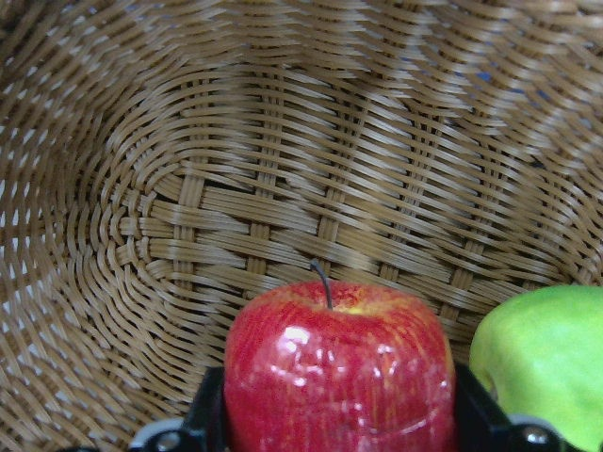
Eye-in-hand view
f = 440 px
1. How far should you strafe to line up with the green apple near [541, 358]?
Right by 70 mm
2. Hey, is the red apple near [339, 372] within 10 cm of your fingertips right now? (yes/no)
Yes
